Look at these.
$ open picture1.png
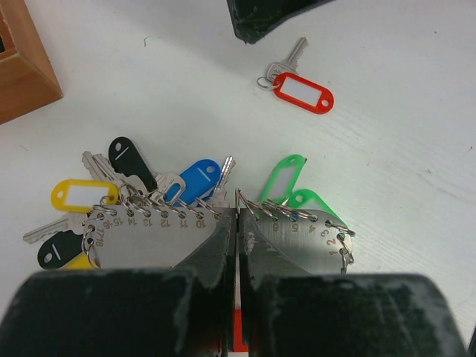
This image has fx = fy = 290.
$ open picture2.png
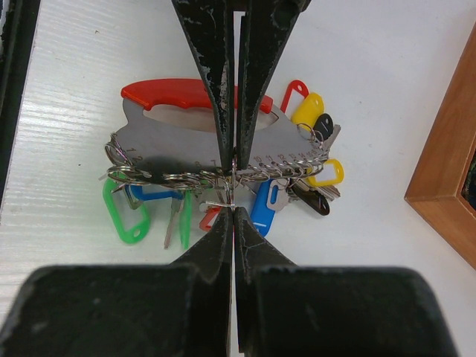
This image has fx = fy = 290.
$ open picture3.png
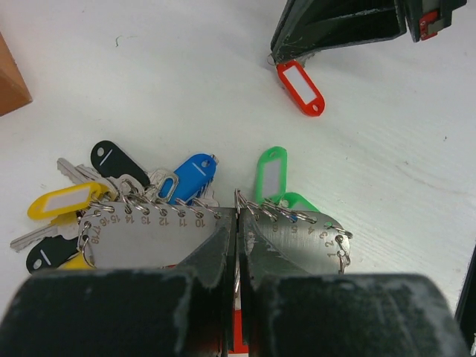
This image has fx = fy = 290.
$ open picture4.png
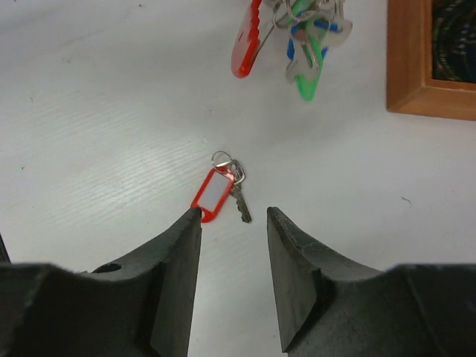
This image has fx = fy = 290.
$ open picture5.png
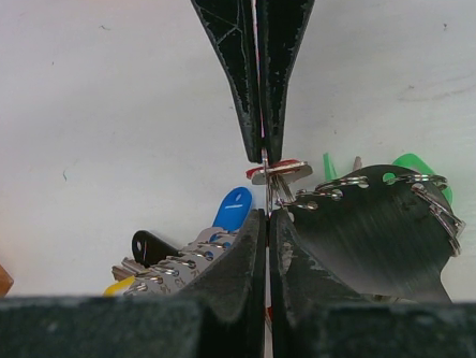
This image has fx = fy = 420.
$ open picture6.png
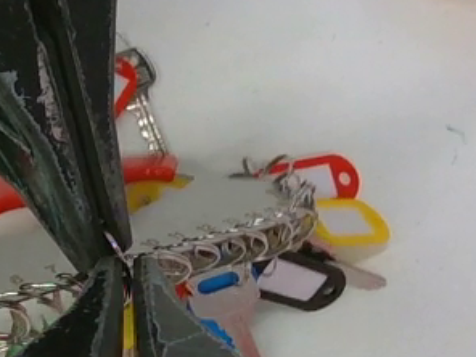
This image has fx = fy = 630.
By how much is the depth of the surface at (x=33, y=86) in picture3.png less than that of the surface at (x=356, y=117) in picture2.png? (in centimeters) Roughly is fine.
6 cm
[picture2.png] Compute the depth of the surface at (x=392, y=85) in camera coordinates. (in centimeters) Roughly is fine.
30 cm
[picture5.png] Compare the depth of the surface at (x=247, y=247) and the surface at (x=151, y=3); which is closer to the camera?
The surface at (x=247, y=247)
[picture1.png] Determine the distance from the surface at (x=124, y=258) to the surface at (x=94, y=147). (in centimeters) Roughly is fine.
9 cm
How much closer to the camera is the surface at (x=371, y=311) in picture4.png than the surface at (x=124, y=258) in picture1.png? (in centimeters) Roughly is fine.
12 cm
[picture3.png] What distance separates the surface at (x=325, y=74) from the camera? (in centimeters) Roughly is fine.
23 cm
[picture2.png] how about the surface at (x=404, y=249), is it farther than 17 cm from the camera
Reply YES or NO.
YES
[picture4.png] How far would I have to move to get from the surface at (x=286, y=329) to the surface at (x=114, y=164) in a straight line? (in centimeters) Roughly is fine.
19 cm
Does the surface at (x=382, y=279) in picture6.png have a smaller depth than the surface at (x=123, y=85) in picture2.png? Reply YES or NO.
NO
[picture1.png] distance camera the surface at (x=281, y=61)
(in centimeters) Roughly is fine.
23 cm
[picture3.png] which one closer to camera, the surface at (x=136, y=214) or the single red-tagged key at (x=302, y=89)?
The surface at (x=136, y=214)
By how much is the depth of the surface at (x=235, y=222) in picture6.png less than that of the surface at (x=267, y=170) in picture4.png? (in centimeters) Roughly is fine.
4 cm
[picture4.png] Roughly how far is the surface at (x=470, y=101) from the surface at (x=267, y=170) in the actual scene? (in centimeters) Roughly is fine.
16 cm
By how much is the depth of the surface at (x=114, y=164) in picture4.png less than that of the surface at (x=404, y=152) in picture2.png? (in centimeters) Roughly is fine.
7 cm
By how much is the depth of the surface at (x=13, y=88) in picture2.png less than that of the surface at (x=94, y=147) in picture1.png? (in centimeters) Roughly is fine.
4 cm
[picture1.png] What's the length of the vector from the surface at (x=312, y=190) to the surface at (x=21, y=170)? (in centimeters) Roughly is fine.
21 cm
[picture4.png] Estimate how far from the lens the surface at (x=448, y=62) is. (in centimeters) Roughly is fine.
21 cm
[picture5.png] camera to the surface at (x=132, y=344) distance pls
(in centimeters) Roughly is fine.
3 cm
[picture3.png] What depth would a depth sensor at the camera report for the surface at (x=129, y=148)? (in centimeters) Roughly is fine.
20 cm
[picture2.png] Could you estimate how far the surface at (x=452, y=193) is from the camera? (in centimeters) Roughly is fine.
25 cm
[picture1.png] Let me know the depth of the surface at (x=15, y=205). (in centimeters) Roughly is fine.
20 cm
